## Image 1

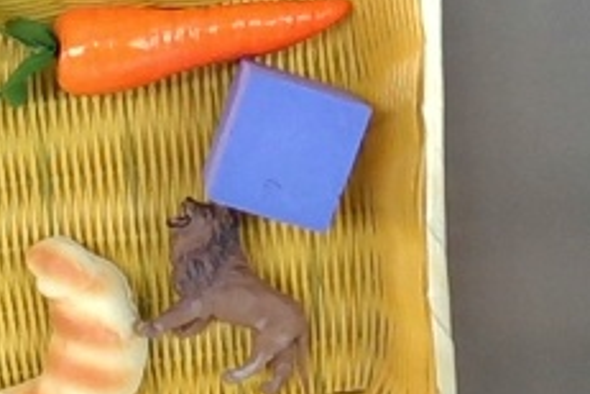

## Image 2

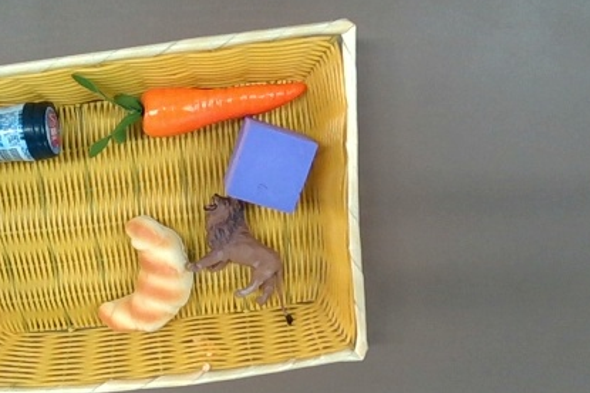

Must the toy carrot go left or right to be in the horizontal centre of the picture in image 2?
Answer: Right
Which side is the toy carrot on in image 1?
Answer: Left
